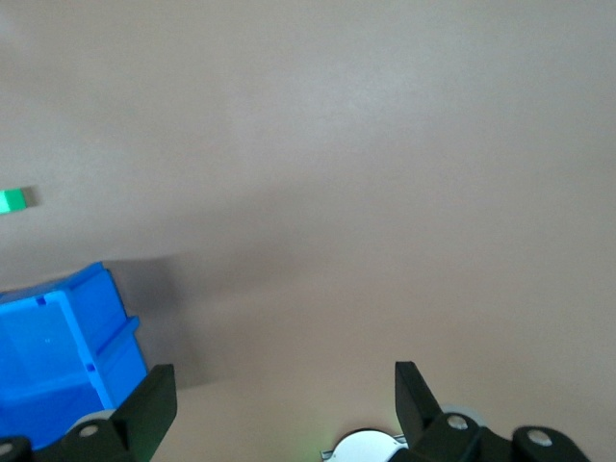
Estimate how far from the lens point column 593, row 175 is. ~25.0 in
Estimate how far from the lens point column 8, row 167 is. ~24.5 in
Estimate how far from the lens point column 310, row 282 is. ~26.9 in
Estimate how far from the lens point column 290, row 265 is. ~26.5 in
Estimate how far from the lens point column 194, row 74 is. ~23.2 in
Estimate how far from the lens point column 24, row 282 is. ~26.7 in
